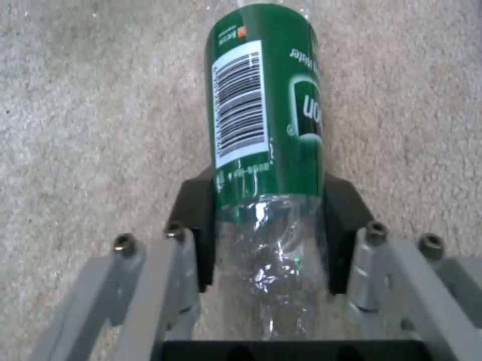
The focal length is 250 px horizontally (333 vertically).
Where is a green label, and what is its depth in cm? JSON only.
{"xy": [265, 114], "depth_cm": 10.2}
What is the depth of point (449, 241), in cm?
13.2
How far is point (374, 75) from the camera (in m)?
0.156
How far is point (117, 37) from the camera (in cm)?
17.1
